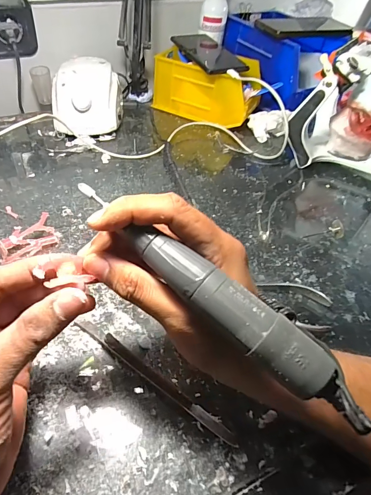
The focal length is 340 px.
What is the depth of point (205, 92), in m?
0.547
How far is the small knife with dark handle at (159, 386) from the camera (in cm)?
27.4
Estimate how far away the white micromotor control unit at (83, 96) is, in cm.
53.8
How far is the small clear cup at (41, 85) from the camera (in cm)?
54.9
